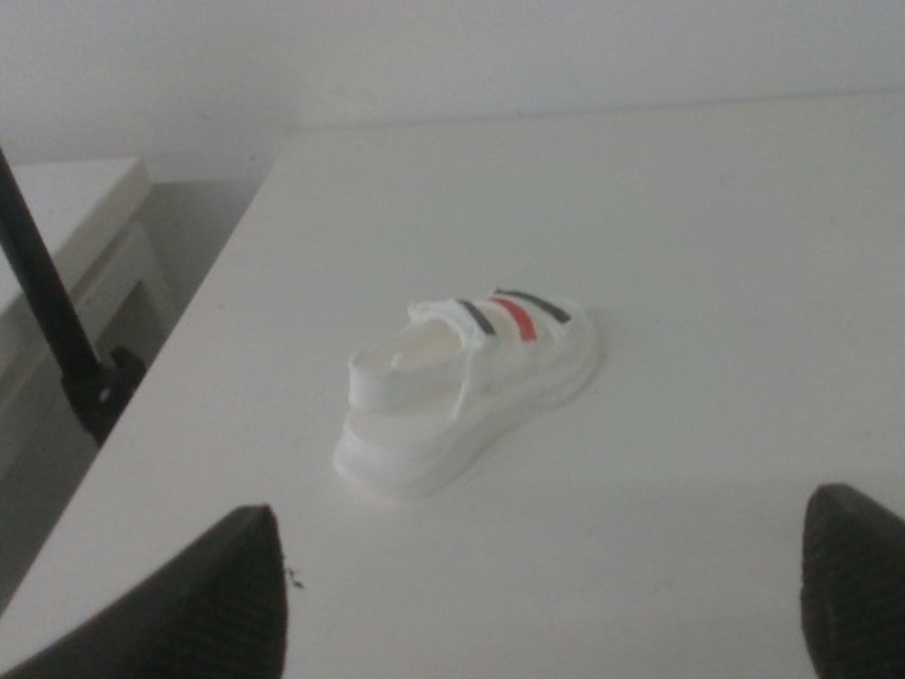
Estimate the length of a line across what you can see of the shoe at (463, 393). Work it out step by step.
Physical size ~ 6.1 cm
Opposite edges: (408, 312), (495, 439)
Size in the image = sqrt((495 - 408)**2 + (439 - 312)**2) = 154 px
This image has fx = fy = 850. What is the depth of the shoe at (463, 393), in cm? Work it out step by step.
Distance = focal length * physical size / size in the image = 850 * 6.1 / 154 = 33.7 cm
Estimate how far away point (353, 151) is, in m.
0.600
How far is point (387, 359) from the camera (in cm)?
32.8
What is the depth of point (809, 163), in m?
0.518
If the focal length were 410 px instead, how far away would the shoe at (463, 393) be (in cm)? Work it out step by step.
Distance = focal length * physical size / size in the image = 410 * 6.1 / 154 = 16.2 cm
